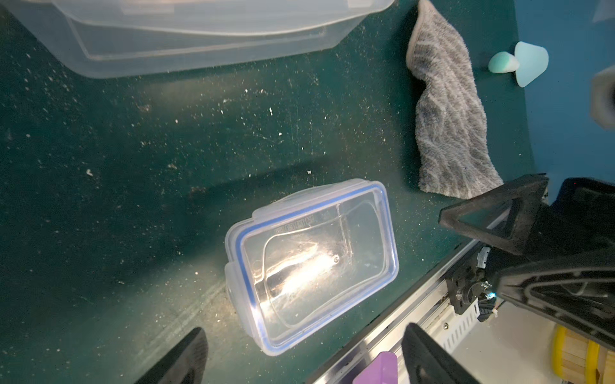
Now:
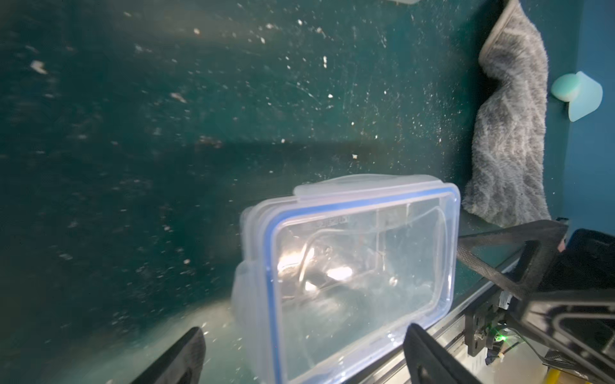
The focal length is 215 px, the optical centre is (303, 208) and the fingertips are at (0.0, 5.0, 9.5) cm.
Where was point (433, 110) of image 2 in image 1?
[372, 118]
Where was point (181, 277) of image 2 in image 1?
[195, 284]
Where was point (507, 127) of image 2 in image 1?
[438, 117]
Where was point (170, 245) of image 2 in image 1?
[183, 264]
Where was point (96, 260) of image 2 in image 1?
[139, 282]
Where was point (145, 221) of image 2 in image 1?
[165, 251]
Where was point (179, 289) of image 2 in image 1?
[194, 293]
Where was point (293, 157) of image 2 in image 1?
[260, 185]
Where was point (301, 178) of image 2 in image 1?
[269, 198]
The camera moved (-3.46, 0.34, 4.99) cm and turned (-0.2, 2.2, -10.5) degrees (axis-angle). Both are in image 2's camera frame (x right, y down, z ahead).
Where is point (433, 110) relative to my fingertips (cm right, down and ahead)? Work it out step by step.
Same point in image 1: (372, 118)
Lens distortion: small
Corrected for the turn = (372, 118) rotated by (0.2, -2.2, 10.5) degrees = (378, 131)
Disparity in x = 378 - 433 = -55 px
Pixels from centre = 378 - 303 = 75 px
Depth = (focal length · move right - pixels from centre · move ahead) / disparity = (215 · (-3.46) - 75 · 4.99) / (-55) = (-743.9 - 374.25) / (-55) = -1118.15 / (-55) = 20.3 cm
Right of the camera ≈ 12.2 cm
Down from the camera ≈ -8.7 cm
Offset = (right, down, depth) - fingertips = (12.2, -8.7, 20.3) - (0.0, 5.0, 9.5) = (12.2, -13.7, 10.8) cm
Would closing now pinch that exact spot? no
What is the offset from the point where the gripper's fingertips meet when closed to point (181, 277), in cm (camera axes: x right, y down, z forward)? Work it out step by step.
Same point in image 1: (195, 284)
Lens distortion: small, but non-square pixels can throw off triangulation
Depth ≈ 11.5 cm
Right of the camera ≈ -6.5 cm
Down from the camera ≈ 3.4 cm
Offset = (right, down, depth) - fingertips = (-6.5, 3.4, 11.5) - (0.0, 5.0, 9.5) = (-6.5, -1.6, 2.0) cm
Would closing now pinch that exact spot? no
